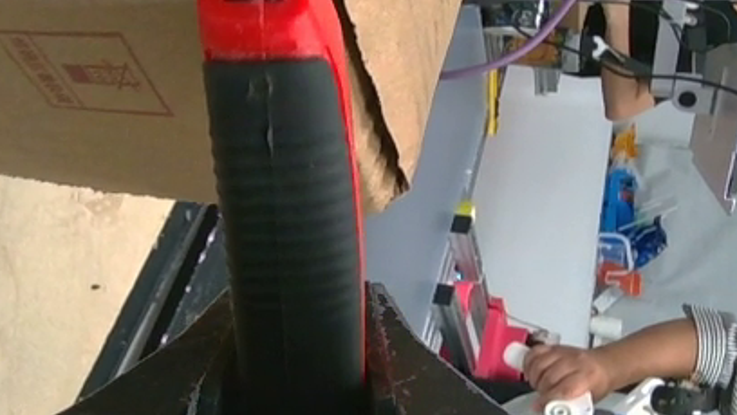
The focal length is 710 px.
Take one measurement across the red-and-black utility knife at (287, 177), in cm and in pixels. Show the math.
True size ≈ 1.6 cm
Endpoints: (217, 185), (354, 170)
Size in the image = sqrt((354 - 217)^2 + (185 - 170)^2) = 138 px
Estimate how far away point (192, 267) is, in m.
0.415
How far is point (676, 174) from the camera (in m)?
3.125
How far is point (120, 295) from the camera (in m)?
0.354
